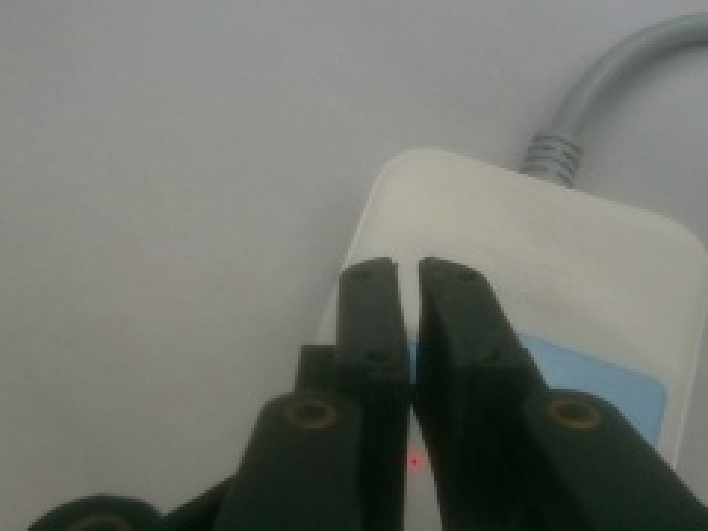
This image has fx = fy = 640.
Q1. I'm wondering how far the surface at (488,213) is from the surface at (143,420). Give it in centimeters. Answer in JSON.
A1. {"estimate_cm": 9.2}

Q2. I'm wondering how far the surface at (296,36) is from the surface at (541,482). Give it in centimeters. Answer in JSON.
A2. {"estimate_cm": 14.9}

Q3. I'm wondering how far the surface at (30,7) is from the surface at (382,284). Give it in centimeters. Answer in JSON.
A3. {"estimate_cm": 15.6}

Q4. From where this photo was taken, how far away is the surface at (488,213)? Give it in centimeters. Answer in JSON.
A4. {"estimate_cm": 13.2}

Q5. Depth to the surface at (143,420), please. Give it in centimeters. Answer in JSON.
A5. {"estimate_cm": 15.0}

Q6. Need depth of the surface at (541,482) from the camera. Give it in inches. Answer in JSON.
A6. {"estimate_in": 2.5}

